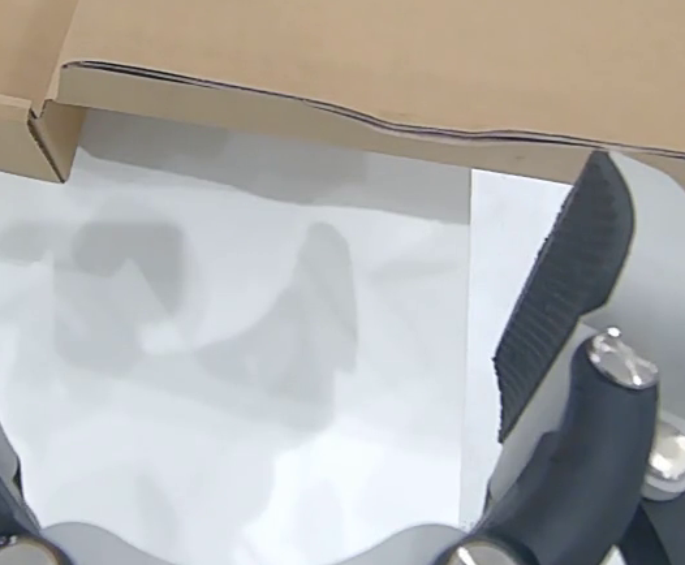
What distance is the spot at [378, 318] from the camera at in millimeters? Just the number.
247
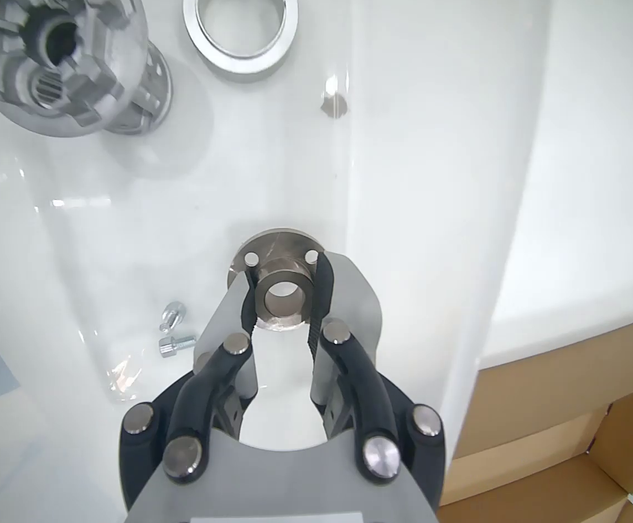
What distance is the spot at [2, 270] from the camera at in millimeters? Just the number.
127
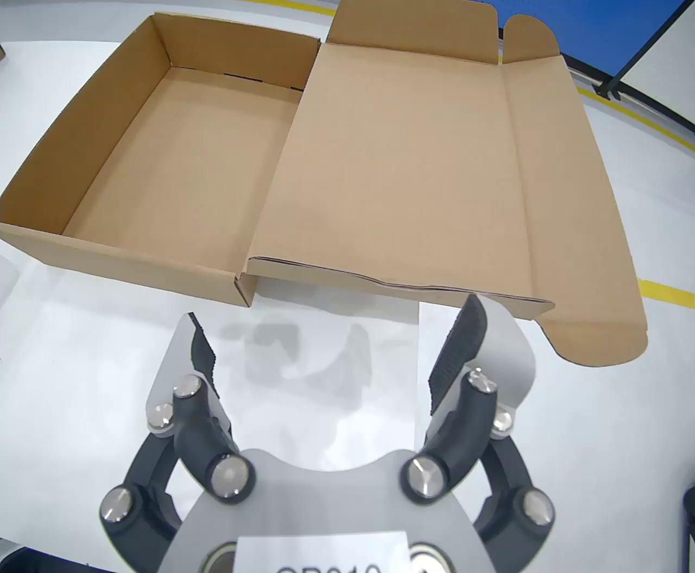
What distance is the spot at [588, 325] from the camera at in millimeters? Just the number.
160
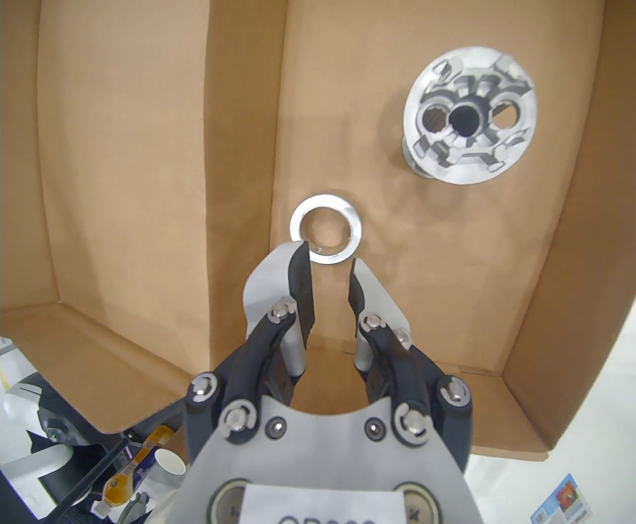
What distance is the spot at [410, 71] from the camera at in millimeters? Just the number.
145
